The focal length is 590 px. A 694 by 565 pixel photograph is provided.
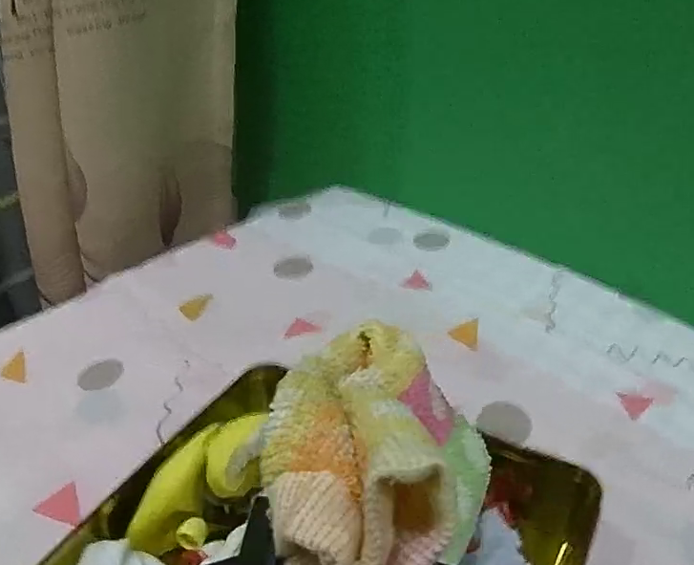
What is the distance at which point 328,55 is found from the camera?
576 mm

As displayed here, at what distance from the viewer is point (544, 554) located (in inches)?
8.86

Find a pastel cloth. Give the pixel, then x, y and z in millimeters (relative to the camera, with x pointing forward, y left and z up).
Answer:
(367,520), at (87, -3, -37)

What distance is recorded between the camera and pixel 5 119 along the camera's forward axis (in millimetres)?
671

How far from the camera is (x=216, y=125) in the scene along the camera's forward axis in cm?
60.3

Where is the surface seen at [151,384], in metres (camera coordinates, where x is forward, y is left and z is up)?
(0.339, 0.119, -0.060)

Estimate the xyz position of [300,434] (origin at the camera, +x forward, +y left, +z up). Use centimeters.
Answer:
(10.3, 0.8, -2.7)

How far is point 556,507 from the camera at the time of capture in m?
0.227

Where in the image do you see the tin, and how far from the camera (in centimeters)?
[586, 510], 20.7 centimeters

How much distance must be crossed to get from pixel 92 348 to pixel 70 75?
0.782 ft

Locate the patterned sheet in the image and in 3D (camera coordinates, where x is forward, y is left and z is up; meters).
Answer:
(672, 348), at (0.360, -0.226, -0.039)

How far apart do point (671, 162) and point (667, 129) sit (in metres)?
0.024

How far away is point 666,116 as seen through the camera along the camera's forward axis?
35.9 centimetres

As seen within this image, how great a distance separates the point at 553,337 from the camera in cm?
37.7

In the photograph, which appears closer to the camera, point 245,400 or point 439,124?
point 245,400

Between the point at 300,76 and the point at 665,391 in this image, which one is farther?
the point at 300,76

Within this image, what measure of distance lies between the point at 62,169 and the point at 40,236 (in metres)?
0.074

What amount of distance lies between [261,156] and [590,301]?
0.445 metres

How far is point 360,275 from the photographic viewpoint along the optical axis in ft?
1.474

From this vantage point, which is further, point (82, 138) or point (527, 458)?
point (82, 138)
